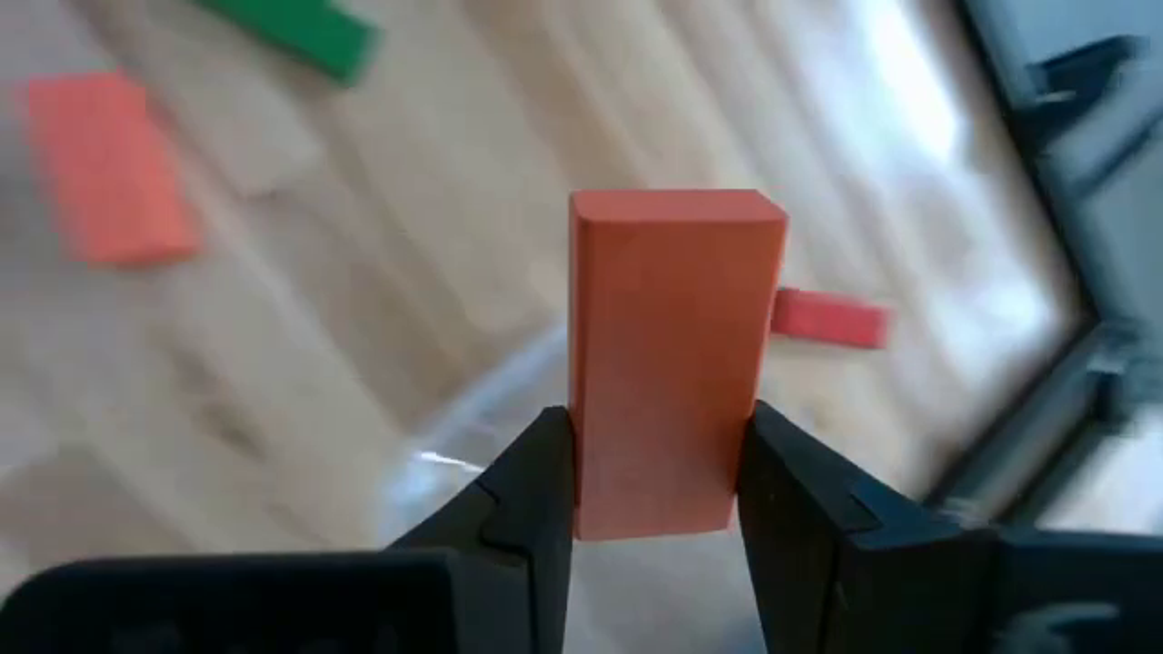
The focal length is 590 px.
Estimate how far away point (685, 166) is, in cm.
31.1
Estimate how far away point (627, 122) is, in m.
0.30
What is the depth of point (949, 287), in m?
0.38
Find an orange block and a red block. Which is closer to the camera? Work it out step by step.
Orange block: pixel (676, 251), depth ≈ 8.3 cm
Red block: pixel (818, 317), depth ≈ 32.5 cm
Comparison: 8.3 < 32.5
Closer: orange block
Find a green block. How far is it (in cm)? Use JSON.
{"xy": [300, 37], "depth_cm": 23.6}
